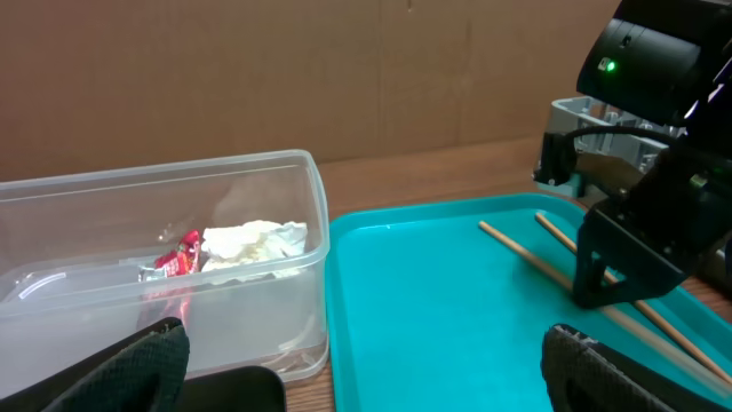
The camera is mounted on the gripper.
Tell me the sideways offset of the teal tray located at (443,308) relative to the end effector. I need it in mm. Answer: 67 millimeters to the right
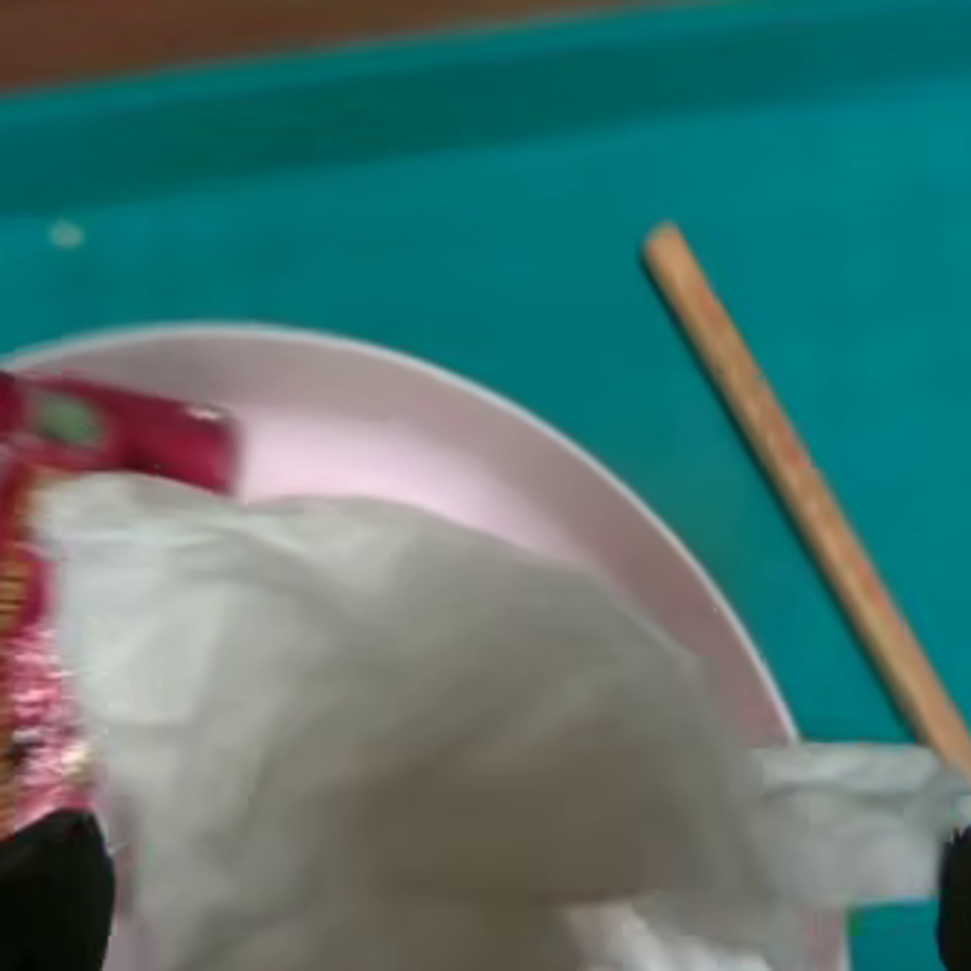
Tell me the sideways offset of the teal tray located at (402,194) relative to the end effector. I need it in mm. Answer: 24 millimeters to the left
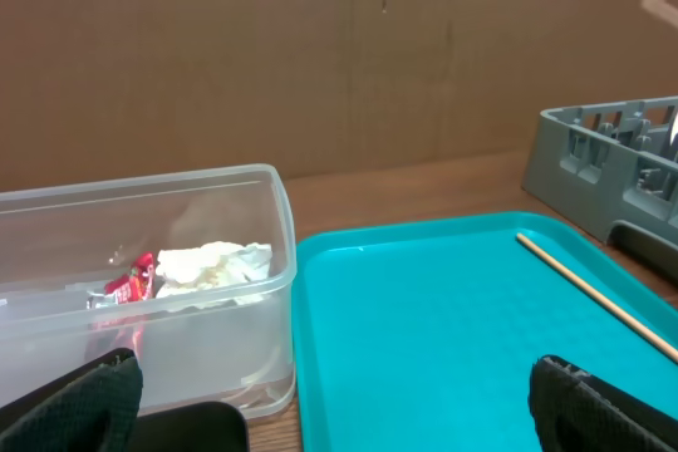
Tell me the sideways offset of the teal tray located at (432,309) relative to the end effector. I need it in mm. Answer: 83 millimeters to the right
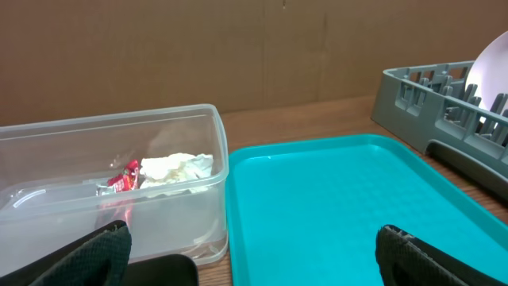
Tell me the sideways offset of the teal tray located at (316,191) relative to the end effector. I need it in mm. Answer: 87 millimeters to the right
